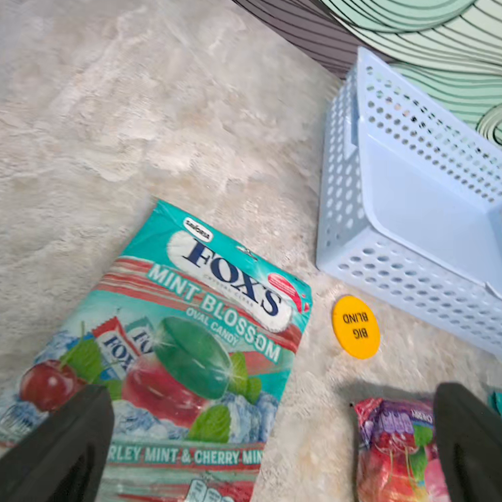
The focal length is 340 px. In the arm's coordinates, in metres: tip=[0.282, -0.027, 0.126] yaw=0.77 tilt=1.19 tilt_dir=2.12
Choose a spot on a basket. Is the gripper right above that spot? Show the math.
Basket: at (438, 224)
Spot straight below the gripper: (173, 438)
Error right in the image ≈ 0.317 m
Error up in the image ≈ 0.240 m
Image right, in the arm's axes = (cos(yaw), sin(yaw)) = (cos(0.77), sin(0.77)) = (0.718, 0.696)
Image up, in the arm's axes = (-sin(yaw), cos(yaw)) = (-0.696, 0.718)
Move = error right × image right + error up × image up = 0.317 × (0.718, 0.696) + 0.240 × (-0.696, 0.718) = (0.061, 0.393) m
Goal = tip + move = (0.282, -0.027) + (0.061, 0.393) = (0.343, 0.366) m
Length of the move = √(0.061² + 0.393²) = 0.398 m
Lined up (within 0.02 m)? 0.398 ≥ 0.02, so no
